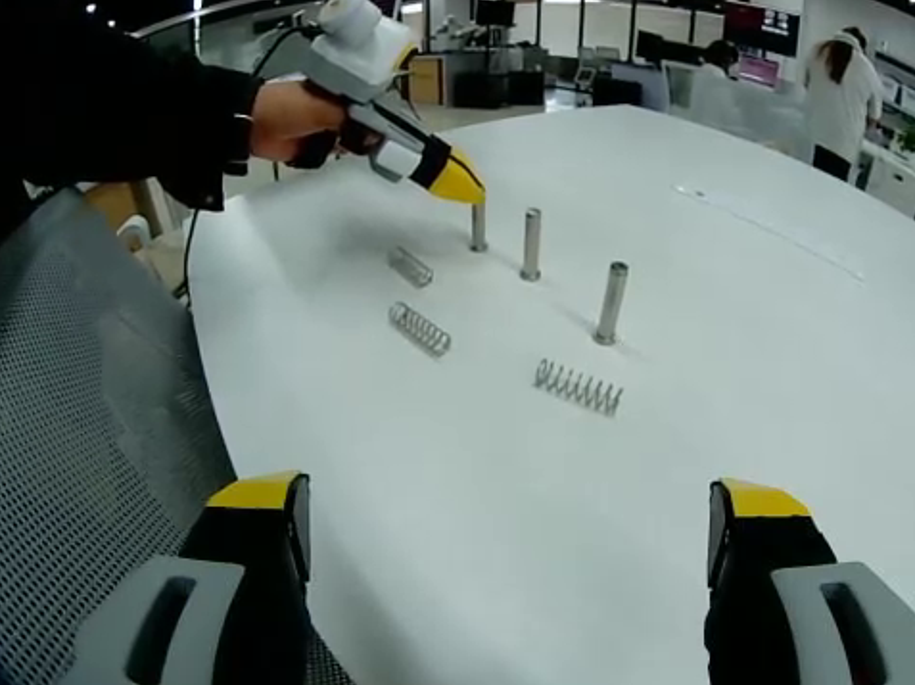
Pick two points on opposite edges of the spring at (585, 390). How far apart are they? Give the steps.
Real size: about 5.4 cm
Endpoints: (536, 371), (618, 403)
Apparent size = sqrt((618 - 536)^2 + (403 - 371)^2) = 88 px
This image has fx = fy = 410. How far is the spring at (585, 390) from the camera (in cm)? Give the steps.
Depth = focal length * real size / apparent size = 410 * 5.4 / 88 = 25.2 cm
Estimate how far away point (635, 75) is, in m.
3.911
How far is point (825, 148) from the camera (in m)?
1.255
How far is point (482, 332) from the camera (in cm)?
27.9
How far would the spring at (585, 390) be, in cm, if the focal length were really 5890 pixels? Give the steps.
Depth = focal length * real size / apparent size = 5890 * 5.4 / 88 = 361.4 cm
